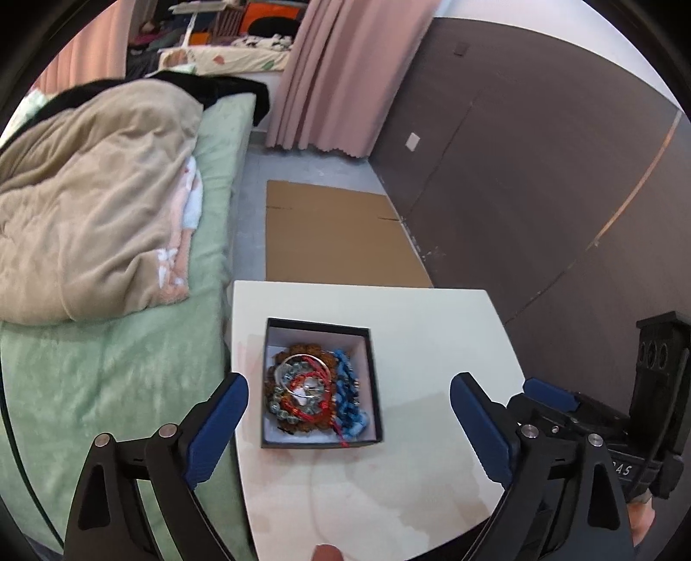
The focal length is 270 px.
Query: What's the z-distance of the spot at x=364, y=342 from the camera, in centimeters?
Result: ~27.0 cm.
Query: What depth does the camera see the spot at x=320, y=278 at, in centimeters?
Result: ~96.2 cm.
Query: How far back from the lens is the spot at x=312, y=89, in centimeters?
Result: ~111.5 cm.
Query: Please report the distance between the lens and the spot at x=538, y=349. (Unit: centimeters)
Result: ~63.9 cm.
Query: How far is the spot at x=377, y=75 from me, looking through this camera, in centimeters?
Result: ~108.7 cm.
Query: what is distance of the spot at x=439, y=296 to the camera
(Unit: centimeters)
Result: ~42.3 cm.
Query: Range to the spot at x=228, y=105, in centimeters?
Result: ~70.1 cm.
